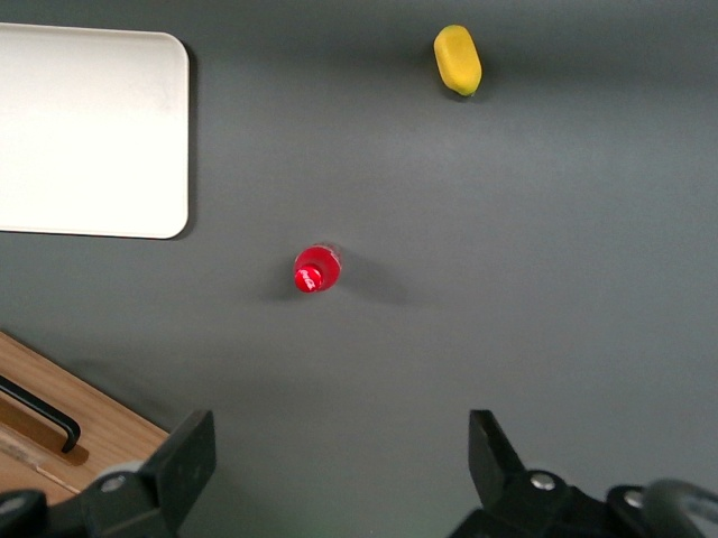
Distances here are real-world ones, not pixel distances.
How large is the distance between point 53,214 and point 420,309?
534 millimetres

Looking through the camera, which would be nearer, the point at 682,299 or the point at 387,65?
the point at 387,65

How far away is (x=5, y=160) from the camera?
59.1cm

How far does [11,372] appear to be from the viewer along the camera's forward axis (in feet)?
1.883

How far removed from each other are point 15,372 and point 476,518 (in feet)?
2.312

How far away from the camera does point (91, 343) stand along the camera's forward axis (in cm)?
62.1

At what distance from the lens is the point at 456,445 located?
25.37 inches

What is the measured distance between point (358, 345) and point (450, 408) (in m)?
0.167

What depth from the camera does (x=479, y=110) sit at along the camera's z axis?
1.938ft

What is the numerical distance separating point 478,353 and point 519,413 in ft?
0.370

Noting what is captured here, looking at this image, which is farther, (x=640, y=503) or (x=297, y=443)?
(x=297, y=443)

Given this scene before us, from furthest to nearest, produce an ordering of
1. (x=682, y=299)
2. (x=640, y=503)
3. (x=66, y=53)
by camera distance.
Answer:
(x=682, y=299), (x=66, y=53), (x=640, y=503)

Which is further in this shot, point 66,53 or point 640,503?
point 66,53

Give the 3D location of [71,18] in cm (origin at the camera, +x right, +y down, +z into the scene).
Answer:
(-39.0, -33.6, 57.1)

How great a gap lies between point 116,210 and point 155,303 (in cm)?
14.1

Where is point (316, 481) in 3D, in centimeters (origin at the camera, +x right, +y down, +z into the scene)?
(-7.1, 31.9, 64.7)

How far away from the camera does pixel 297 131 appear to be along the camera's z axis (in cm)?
59.1

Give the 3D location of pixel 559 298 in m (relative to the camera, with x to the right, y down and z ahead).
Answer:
(0.282, 0.042, 0.621)

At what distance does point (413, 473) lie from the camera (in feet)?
2.127

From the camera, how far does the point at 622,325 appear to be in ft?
2.058

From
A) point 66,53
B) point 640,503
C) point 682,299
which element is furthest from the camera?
point 682,299

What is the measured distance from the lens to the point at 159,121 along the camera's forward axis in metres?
0.588

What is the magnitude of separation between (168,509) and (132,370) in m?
0.599
